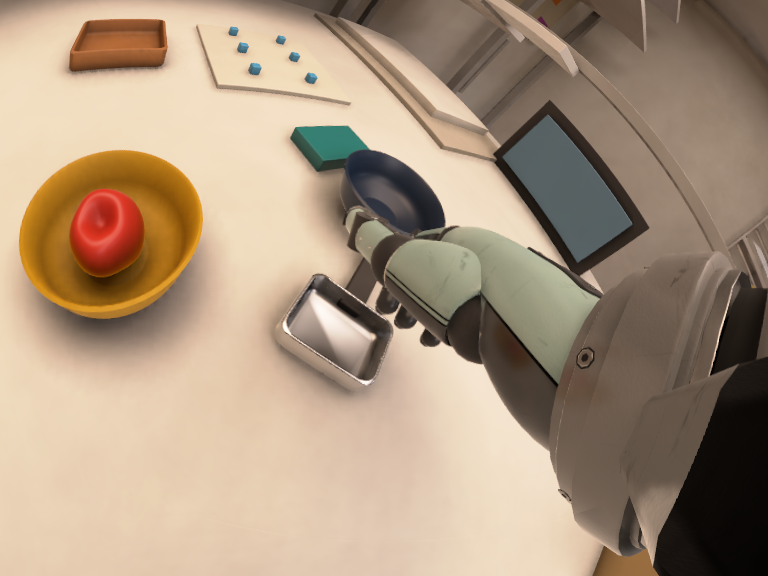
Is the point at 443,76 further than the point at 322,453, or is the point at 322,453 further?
the point at 443,76

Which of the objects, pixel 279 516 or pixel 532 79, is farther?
pixel 532 79

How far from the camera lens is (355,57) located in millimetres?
630

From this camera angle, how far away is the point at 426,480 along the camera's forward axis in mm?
214

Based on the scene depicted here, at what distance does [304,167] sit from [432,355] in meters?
0.230

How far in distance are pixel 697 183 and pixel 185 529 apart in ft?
8.669

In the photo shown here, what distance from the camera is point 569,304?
64 millimetres

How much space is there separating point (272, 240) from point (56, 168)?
0.209m

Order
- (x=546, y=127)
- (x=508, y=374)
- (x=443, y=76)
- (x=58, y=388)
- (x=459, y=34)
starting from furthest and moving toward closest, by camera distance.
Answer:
1. (x=443, y=76)
2. (x=459, y=34)
3. (x=546, y=127)
4. (x=58, y=388)
5. (x=508, y=374)

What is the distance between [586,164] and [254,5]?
882 mm

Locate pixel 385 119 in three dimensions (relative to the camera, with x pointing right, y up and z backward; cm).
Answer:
(0.3, 28.9, -50.0)

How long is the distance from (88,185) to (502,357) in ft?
0.832

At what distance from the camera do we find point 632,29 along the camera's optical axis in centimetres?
102.1

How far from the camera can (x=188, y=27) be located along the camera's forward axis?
1.124 ft

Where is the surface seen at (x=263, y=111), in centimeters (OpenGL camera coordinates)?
(-14.5, 21.2, -32.8)

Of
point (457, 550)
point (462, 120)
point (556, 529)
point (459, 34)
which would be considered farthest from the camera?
point (459, 34)

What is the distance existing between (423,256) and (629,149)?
2.463m

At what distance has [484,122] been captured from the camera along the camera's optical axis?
6.900ft

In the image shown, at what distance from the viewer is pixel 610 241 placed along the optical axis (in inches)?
23.11

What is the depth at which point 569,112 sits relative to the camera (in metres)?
1.850

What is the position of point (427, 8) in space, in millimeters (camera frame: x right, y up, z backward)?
(212, 1360, -1141)

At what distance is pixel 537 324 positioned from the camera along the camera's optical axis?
6.5 centimetres

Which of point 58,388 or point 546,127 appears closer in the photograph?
point 58,388
